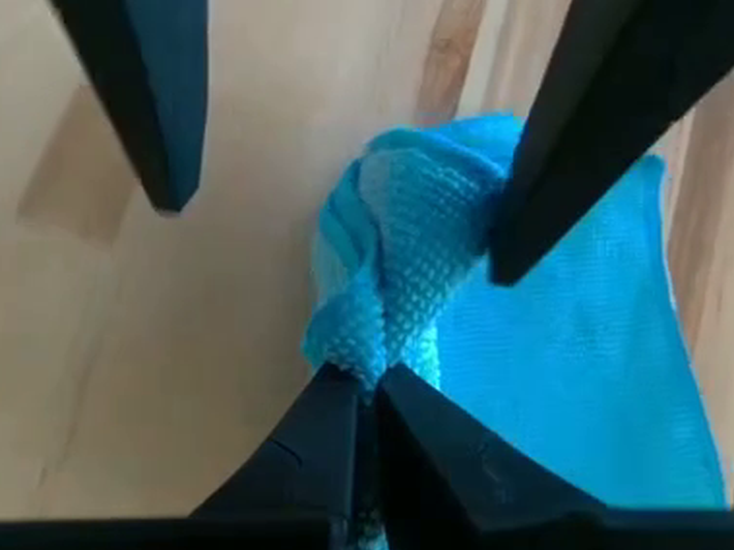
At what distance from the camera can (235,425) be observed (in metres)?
0.19

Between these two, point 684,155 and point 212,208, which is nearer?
point 212,208

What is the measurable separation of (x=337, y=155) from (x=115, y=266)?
7.9cm

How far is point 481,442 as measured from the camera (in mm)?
76

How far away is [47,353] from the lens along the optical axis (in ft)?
0.58

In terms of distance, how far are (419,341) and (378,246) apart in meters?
0.02

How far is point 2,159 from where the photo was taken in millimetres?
181

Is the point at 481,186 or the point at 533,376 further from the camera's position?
the point at 533,376

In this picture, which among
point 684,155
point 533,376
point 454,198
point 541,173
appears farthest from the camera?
point 684,155

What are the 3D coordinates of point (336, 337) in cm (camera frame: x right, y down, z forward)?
(-0.5, 1.0, 10.3)

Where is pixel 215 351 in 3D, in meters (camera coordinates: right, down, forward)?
(-0.047, 0.024, 0.190)

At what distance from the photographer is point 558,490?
0.07 m

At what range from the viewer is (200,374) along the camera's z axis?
18.8 centimetres

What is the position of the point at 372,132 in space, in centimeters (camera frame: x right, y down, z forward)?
(0.1, -4.7, 21.2)

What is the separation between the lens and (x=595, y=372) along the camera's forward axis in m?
0.22

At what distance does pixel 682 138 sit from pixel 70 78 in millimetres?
214

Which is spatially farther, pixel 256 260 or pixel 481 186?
pixel 256 260

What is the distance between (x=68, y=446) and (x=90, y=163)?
8.6 centimetres

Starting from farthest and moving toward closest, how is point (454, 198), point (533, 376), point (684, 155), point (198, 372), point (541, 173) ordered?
point (684, 155), point (533, 376), point (198, 372), point (454, 198), point (541, 173)

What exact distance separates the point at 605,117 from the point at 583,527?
5.0cm

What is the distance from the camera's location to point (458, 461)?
7.0cm

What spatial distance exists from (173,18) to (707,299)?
216 millimetres

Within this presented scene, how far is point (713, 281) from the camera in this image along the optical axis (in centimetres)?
23.6
